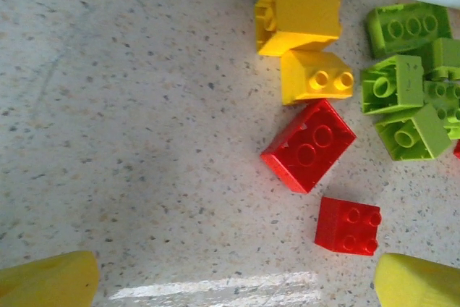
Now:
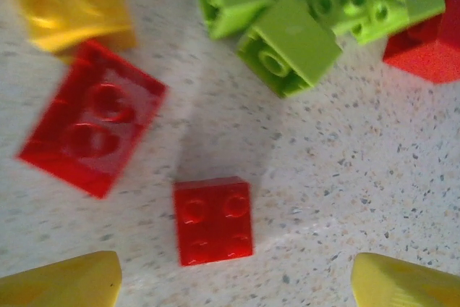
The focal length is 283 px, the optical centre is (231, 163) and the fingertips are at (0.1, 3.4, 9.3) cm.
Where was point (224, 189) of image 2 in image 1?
[370, 206]
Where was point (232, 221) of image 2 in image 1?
[371, 229]
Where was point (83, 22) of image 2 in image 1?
[330, 91]
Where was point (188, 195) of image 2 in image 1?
[350, 205]
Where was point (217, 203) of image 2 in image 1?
[365, 214]
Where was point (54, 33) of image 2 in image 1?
[313, 92]
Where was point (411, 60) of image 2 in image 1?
out of view
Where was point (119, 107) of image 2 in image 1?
[328, 141]
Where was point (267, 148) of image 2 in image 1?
[379, 189]
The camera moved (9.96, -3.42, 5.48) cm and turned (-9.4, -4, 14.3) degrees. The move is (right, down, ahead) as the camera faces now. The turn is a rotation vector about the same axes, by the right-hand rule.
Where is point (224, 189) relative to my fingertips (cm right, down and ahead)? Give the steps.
Same point in image 1: (370, 206)
Lens distortion: small
Without the rotation = (370, 206) rotated by (9.4, 4, -14.3) degrees = (396, 121)
Parallax in x = 396 - 224 = 172 px
Pixels from centre = 396 - 231 = 165 px
Depth = (focal length * move right - pixels from centre * move ahead) / parallax = (283 * 9.96 - 165 * 5.48) / 172 = (2818.68 - 904.2) / 172 = 1914.48 / 172 = 11.1 cm
Right of the camera = (x - centre x) * depth / focal length = (224 - 231) * 11.1 / 283 = -0.3 cm
Down from the camera = (y - centre y) * depth / focal length = (189 - 163) * 11.1 / 283 = 1.0 cm
Offset = (right, down, depth) - fingertips = (-0.3, 1.0, 11.1) - (0.1, 3.4, 9.3) = (-0.4, -2.4, 1.8) cm
Would the fingertips close on that exact spot? no
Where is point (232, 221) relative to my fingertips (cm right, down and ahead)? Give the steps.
Same point in image 1: (371, 229)
Lens distortion: small
Without the rotation = (371, 229) rotated by (9.4, 4, -14.3) degrees = (401, 144)
Parallax in x = 401 - 232 = 169 px
Pixels from centre = 401 - 231 = 170 px
Depth = (focal length * move right - pixels from centre * move ahead) / parallax = (283 * 9.96 - 170 * 5.48) / 169 = (2818.68 - 931.6) / 169 = 1887.08 / 169 = 11.2 cm
Right of the camera = (x - centre x) * depth / focal length = (232 - 231) * 11.2 / 283 = 0.0 cm
Down from the camera = (y - centre y) * depth / focal length = (221 - 163) * 11.2 / 283 = 2.3 cm
Offset = (right, down, depth) - fingertips = (0.0, 2.3, 11.2) - (0.1, 3.4, 9.3) = (-0.1, -1.1, 1.9) cm
Would the fingertips close on that exact spot? no
